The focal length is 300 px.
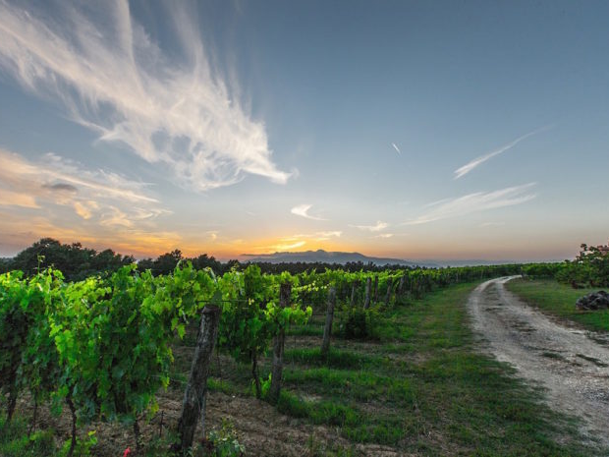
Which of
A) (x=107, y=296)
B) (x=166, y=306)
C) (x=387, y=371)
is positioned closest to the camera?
(x=166, y=306)

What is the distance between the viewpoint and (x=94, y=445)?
4726 mm

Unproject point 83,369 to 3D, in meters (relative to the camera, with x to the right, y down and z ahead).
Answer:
(-3.15, 2.01, 4.25)

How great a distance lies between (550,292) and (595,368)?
76.4ft

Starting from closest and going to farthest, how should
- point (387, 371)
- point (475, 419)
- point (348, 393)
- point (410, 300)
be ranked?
point (475, 419) < point (348, 393) < point (387, 371) < point (410, 300)

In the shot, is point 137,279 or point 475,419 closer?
point 137,279

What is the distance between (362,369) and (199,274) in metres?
6.46

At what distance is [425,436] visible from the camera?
5.49 metres

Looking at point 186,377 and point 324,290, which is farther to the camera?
point 324,290

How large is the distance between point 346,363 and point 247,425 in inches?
196

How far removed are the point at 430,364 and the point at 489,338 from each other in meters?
5.11

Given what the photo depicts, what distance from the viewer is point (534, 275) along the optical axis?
184ft

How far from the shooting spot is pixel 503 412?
21.1ft

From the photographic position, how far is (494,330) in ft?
47.2

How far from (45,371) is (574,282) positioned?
42971 mm

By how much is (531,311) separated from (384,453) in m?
20.1

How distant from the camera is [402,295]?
1095 inches

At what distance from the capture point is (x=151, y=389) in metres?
4.59

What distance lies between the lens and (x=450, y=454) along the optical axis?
5018mm

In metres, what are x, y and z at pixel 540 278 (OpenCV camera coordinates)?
(40.74, 8.77, 51.96)

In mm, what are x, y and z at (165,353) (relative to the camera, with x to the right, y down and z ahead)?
(-2213, 1998, 4773)

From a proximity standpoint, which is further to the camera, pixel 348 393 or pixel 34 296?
pixel 348 393

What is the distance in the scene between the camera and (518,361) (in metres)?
9.92
